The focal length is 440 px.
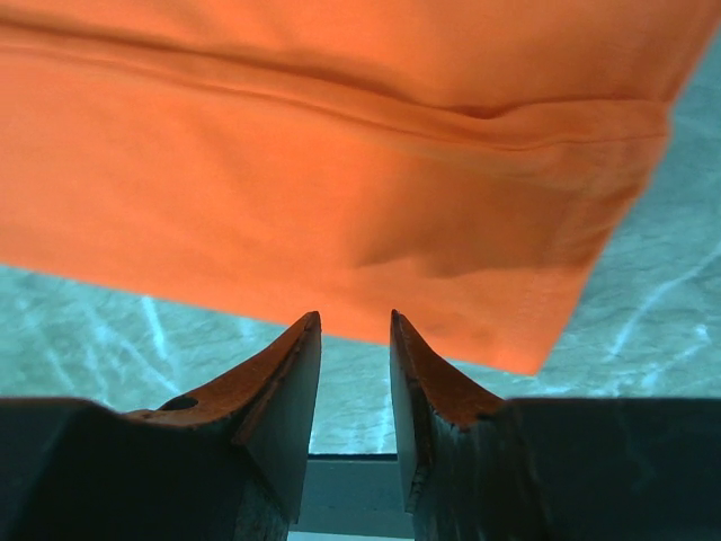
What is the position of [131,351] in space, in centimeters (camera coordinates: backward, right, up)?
(-25.0, -13.5, -4.7)

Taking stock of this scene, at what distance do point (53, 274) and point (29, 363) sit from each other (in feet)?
0.37

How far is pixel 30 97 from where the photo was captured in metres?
0.15

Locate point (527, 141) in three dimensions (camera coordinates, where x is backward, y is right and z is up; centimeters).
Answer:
(-12.6, 4.5, 3.6)

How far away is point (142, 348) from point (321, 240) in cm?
14.3

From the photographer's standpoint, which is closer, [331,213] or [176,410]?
[176,410]

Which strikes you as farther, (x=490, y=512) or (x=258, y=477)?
(x=258, y=477)

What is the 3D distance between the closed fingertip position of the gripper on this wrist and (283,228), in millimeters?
49

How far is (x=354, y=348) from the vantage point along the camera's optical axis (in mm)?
214

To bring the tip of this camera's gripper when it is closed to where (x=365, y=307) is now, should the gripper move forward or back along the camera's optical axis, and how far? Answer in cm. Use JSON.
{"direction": "forward", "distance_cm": 3.9}

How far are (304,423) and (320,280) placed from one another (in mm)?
73

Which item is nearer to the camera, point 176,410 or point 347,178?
point 176,410

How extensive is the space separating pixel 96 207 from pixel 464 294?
0.15 m

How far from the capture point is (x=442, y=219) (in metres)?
0.15

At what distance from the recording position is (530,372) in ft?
0.61

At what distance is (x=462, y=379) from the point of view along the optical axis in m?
0.09

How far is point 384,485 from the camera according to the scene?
30.0 centimetres

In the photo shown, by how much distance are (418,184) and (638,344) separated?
0.381 feet

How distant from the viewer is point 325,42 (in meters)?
0.12

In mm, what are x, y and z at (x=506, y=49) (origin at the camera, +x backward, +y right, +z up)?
(-118, 37, 59)

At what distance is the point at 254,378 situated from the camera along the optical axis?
0.09m

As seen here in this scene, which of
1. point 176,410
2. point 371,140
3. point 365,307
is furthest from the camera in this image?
point 365,307

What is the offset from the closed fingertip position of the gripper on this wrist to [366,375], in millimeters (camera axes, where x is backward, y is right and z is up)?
(-77, 4, -36)

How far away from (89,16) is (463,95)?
0.12 m

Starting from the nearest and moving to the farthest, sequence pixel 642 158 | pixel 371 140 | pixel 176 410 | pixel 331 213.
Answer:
pixel 176 410 → pixel 642 158 → pixel 371 140 → pixel 331 213

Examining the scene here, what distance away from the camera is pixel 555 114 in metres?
0.12

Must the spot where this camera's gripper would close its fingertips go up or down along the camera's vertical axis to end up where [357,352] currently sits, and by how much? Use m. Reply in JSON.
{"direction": "down", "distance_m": 0.022}
